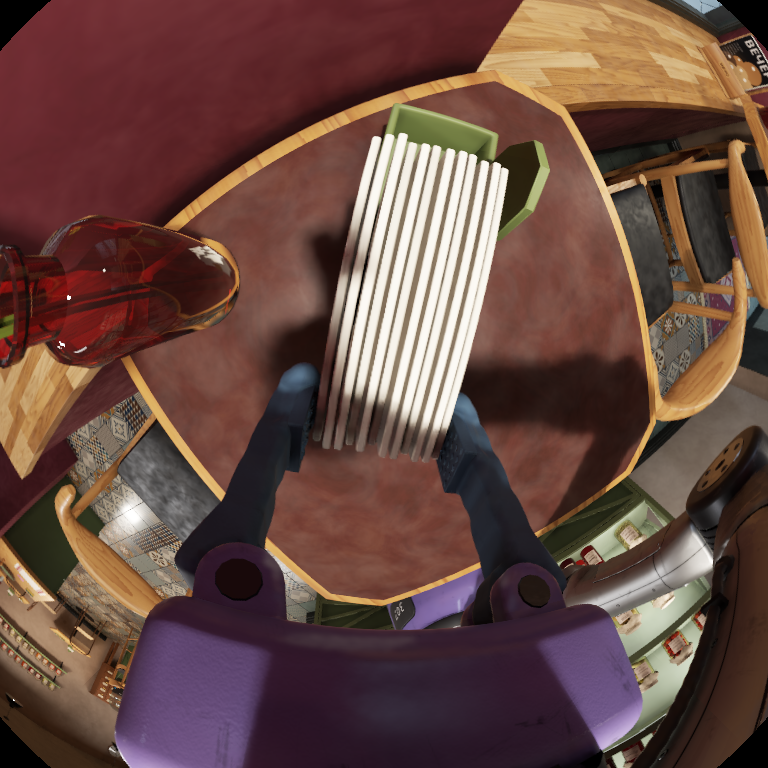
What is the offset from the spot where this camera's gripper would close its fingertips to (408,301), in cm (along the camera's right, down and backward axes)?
(1.2, -4.1, 2.6)

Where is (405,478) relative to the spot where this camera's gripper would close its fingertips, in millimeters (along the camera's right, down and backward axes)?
(26, 93, -190)

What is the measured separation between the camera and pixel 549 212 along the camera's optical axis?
0.25 meters

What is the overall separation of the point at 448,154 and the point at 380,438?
0.356 feet

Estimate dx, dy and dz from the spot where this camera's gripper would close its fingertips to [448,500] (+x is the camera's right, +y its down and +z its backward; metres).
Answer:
(0.079, 0.128, -0.205)

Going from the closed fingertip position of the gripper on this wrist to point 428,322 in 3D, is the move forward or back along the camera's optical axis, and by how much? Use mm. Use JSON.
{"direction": "back", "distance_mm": 35}

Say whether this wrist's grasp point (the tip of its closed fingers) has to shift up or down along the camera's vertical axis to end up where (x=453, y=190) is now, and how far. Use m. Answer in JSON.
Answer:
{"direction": "up", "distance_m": 0.076}

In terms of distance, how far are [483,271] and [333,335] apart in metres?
0.06

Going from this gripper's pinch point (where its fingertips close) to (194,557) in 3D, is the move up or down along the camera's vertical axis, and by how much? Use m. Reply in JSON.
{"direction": "down", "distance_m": 0.025}

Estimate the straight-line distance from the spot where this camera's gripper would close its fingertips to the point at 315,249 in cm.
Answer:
18.0

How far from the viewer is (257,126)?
0.19 meters

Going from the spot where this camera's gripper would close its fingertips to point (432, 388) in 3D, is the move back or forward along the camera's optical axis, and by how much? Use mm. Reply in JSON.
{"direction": "back", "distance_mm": 26}

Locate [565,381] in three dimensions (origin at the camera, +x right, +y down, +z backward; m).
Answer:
(0.205, -0.003, -0.305)

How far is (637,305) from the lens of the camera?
283 mm

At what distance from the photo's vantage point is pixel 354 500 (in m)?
0.33

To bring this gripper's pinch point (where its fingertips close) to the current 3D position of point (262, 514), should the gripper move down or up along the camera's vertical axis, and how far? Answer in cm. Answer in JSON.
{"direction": "down", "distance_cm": 2.1}

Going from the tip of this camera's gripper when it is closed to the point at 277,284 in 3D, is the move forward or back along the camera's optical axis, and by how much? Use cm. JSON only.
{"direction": "forward", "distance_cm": 11.8}

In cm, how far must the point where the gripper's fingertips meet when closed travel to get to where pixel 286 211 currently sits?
20.9

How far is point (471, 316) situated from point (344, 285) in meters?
0.05

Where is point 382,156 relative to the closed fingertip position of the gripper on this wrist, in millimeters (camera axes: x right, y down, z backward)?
(2, -87, 52)
